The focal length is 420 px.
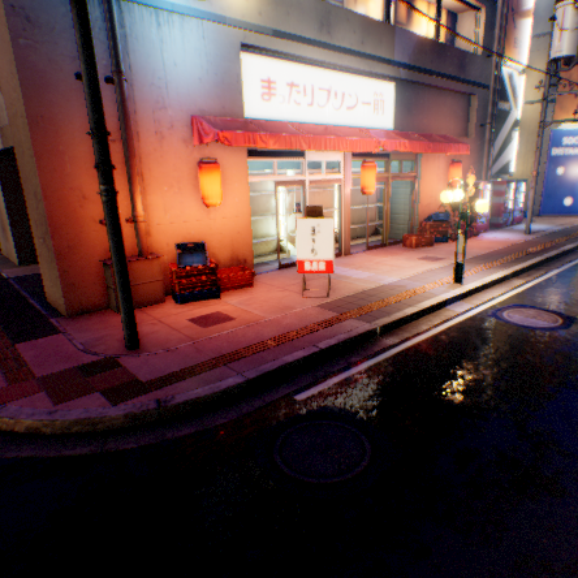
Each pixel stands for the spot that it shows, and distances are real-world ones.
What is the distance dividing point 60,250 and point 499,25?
1736 centimetres

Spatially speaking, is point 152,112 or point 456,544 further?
point 152,112

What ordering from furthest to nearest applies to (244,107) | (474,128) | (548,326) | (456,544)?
(474,128), (244,107), (548,326), (456,544)

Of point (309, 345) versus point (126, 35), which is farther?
point (126, 35)

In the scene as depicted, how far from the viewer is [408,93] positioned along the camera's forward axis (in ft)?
46.2

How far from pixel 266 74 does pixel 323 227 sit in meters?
4.42

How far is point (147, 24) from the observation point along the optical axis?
326 inches

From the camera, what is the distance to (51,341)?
23.5 feet

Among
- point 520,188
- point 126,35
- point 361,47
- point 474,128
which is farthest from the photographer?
point 520,188

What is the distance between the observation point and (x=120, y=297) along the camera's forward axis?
6448 millimetres

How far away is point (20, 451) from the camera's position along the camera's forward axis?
465 centimetres

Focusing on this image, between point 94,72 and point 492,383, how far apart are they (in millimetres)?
6726

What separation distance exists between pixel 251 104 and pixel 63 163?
15.0 feet

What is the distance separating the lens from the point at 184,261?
366 inches

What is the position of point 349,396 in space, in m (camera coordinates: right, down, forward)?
(0.81, 1.42, 5.42)

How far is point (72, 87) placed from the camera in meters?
7.70

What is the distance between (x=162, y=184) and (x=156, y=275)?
1.93m

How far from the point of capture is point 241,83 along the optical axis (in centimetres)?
976

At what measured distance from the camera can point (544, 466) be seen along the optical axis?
3943 mm

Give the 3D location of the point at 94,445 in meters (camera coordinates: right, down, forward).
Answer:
(-2.12, 1.72, 4.66)

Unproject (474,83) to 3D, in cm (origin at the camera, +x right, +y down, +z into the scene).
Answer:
(730, -802, 1613)

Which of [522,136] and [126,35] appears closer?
[126,35]

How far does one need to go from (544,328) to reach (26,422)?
811cm
